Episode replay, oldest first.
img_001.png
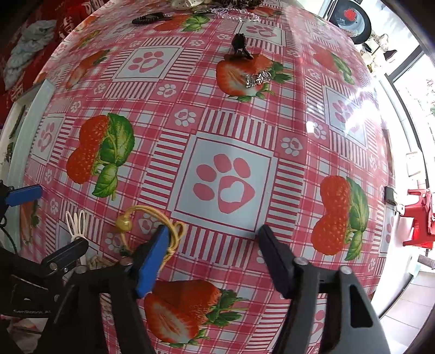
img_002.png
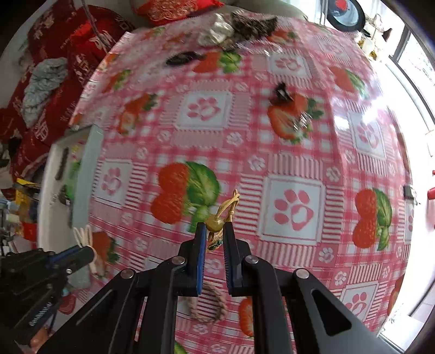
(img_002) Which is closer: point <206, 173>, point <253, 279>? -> Point <253, 279>
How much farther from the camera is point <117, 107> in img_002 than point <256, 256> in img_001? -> 15.0 cm
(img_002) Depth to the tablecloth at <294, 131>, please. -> 18.6 cm
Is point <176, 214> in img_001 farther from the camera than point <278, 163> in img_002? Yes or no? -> No
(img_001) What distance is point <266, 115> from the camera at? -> 13.9 cm
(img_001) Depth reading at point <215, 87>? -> 14.4 cm
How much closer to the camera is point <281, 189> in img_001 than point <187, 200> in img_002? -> 6.6 cm
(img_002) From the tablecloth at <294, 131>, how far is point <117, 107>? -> 31.9 cm
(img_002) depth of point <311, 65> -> 20.4 cm
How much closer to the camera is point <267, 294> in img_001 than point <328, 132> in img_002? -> 6.1 cm
